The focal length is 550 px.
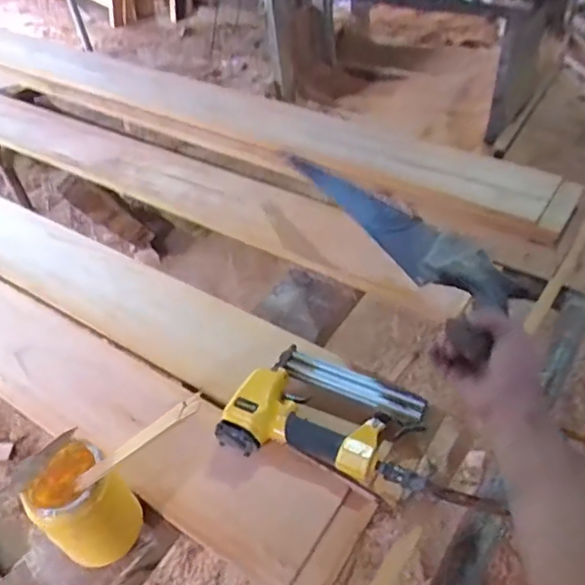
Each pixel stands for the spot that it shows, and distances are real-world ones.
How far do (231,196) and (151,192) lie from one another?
0.185 meters

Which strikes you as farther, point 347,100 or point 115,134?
point 347,100

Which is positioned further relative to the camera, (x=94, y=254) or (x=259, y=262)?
(x=259, y=262)

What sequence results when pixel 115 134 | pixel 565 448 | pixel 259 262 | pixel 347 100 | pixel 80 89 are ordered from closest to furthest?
pixel 565 448 < pixel 115 134 < pixel 80 89 < pixel 259 262 < pixel 347 100

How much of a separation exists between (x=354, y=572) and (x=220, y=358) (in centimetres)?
81.5

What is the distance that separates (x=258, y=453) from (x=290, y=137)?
73.4cm

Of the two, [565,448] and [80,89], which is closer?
[565,448]

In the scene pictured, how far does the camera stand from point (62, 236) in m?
1.047

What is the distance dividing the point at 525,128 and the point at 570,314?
1.367 meters

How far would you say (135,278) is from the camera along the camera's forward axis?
92.2 cm

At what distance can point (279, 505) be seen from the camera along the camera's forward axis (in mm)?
667

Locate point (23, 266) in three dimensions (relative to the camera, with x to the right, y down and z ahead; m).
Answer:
(-0.484, -0.047, 0.995)

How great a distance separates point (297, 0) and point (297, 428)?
2.120 m

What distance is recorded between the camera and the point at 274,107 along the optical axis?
45.84 inches

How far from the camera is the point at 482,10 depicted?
7.531 ft

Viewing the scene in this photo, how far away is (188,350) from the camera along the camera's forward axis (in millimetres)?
862

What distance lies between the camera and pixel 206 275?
1997 mm

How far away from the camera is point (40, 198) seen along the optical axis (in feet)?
8.041

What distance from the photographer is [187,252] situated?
7.273ft

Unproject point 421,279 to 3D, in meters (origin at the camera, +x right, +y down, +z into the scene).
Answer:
(0.152, -0.015, 0.654)

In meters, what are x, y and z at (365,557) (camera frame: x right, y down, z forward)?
(0.180, 0.652, 1.363)

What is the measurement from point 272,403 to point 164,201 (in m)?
0.580

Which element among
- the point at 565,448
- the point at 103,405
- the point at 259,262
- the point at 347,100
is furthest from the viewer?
the point at 347,100
